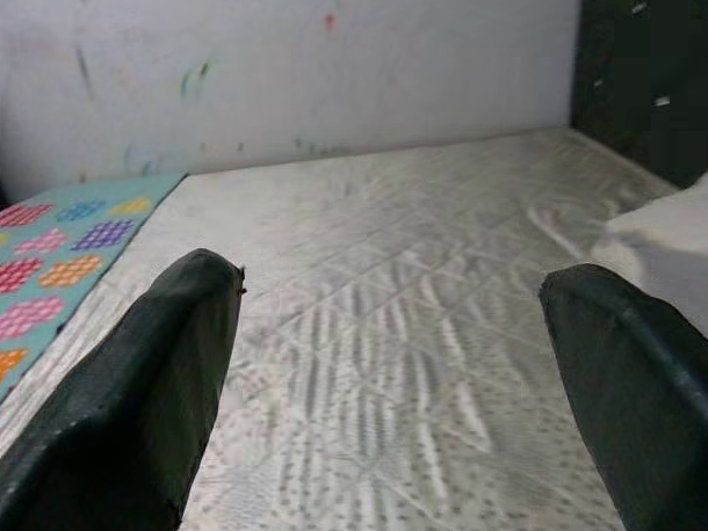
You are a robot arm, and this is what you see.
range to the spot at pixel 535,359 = 63.5 centimetres
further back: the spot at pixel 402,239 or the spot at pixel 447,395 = the spot at pixel 402,239
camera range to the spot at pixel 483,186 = 115.4 centimetres
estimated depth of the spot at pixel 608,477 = 8.2 centimetres
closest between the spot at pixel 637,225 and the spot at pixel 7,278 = the spot at pixel 637,225
